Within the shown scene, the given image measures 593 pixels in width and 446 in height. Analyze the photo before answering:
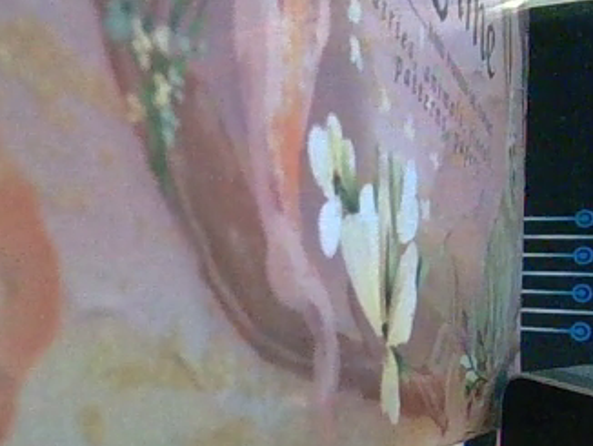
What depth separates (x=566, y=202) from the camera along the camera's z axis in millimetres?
727

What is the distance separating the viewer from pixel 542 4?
0.79 metres

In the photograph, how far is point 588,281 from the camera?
69.6 cm

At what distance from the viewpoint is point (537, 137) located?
759mm

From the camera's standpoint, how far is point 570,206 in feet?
2.38

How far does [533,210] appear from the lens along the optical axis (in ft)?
2.42
